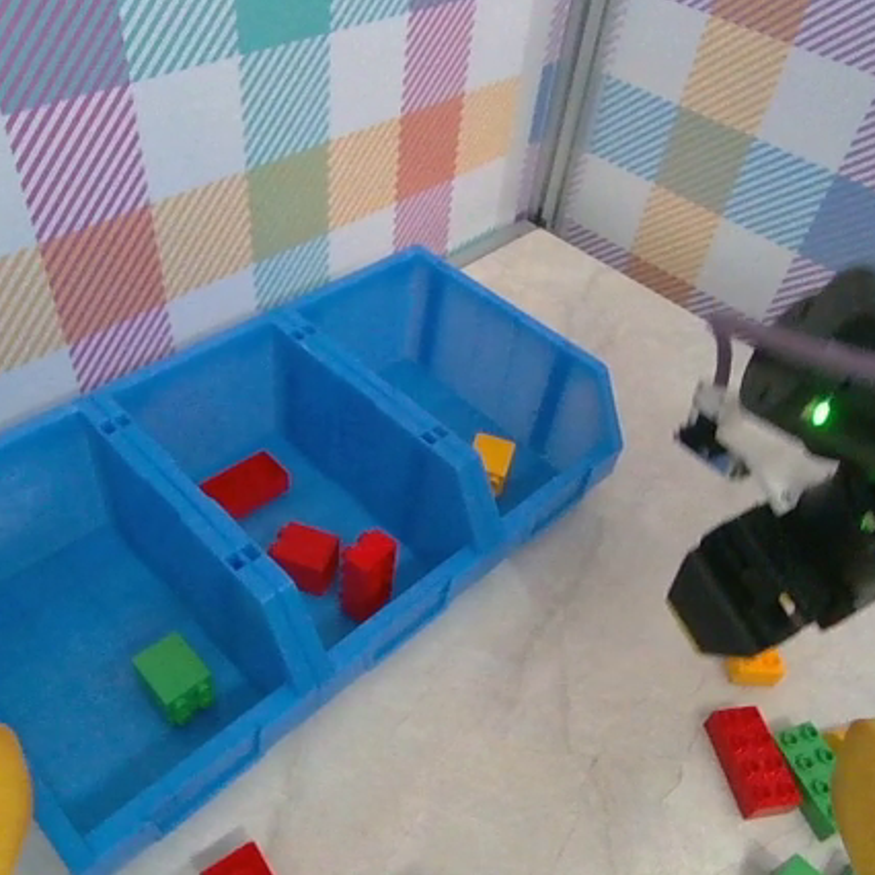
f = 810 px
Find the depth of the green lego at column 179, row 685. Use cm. 47.7 centimeters
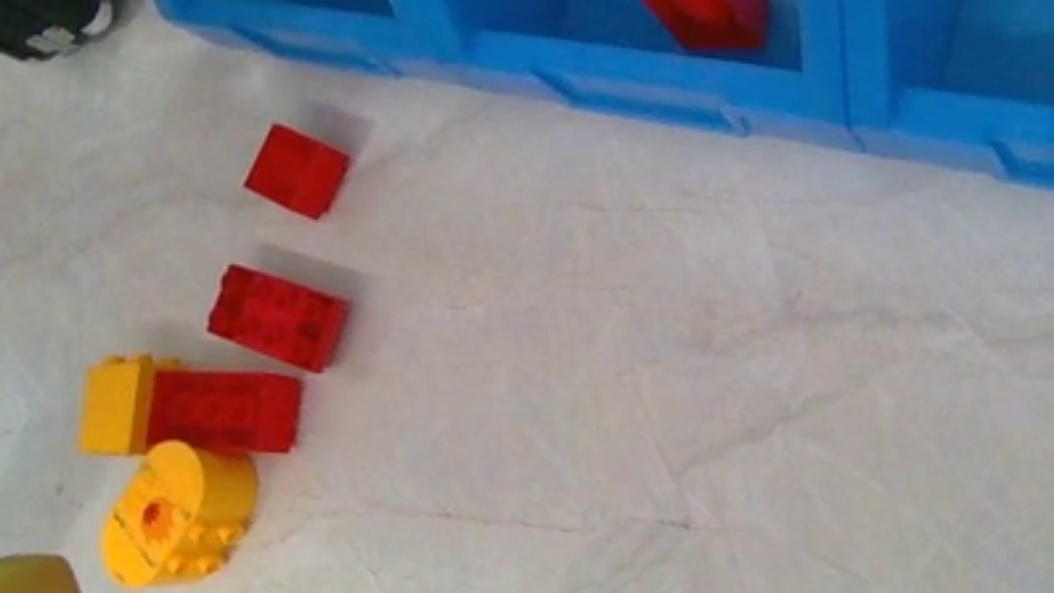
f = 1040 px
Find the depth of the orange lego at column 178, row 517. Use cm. 41.3 centimeters
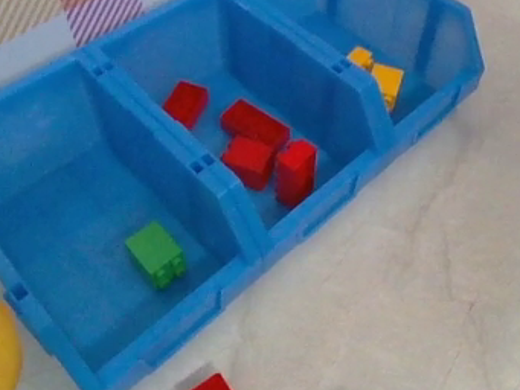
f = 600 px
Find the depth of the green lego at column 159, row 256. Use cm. 48.1 centimeters
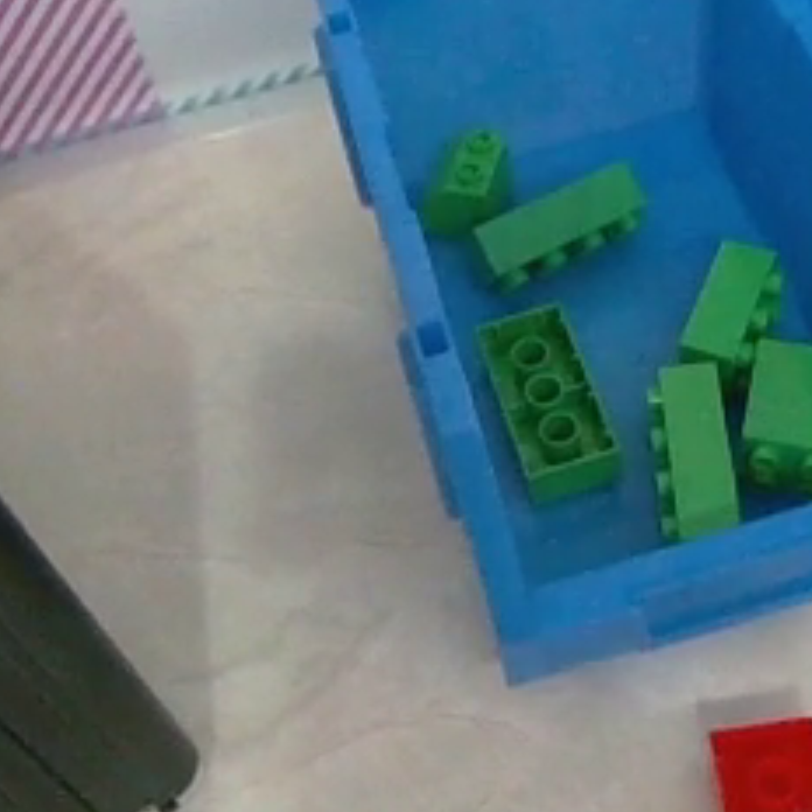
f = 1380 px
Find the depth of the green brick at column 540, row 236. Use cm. 49.7 centimeters
